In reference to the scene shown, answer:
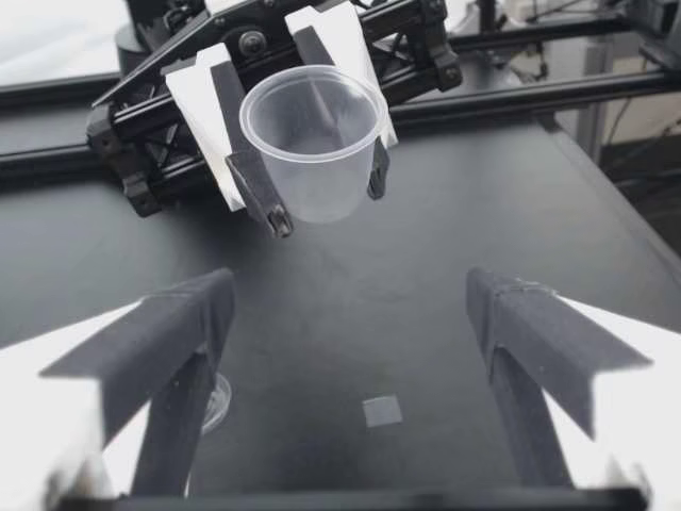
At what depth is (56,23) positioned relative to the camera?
0.804m

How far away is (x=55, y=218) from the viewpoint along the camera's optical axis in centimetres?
53.9

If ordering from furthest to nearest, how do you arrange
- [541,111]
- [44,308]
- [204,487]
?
1. [541,111]
2. [44,308]
3. [204,487]

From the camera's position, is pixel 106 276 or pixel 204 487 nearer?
pixel 204 487

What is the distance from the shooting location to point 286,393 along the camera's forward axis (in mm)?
376

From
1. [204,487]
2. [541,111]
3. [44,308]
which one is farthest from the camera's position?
[541,111]

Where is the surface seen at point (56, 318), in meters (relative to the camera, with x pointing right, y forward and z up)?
(-0.199, 0.443, -0.044)

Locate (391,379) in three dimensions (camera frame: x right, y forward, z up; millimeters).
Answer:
(16, 378, -71)

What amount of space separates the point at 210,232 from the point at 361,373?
0.613 ft

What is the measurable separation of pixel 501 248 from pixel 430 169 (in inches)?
4.64

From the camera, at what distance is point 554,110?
0.604 m

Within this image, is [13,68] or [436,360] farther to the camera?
[13,68]

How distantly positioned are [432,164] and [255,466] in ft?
1.004

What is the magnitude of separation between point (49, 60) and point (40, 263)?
1.326 ft

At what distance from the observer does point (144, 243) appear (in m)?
0.503

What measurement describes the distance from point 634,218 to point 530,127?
15.0cm

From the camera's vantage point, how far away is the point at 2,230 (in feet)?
1.733

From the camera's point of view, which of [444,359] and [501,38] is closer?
[444,359]

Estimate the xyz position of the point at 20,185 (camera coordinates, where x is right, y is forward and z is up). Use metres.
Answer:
(-0.292, 0.581, 0.057)

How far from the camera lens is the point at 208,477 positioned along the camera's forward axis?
1.102ft

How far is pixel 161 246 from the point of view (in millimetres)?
499

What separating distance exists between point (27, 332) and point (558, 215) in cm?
36.9

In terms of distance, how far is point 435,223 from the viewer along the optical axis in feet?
1.623
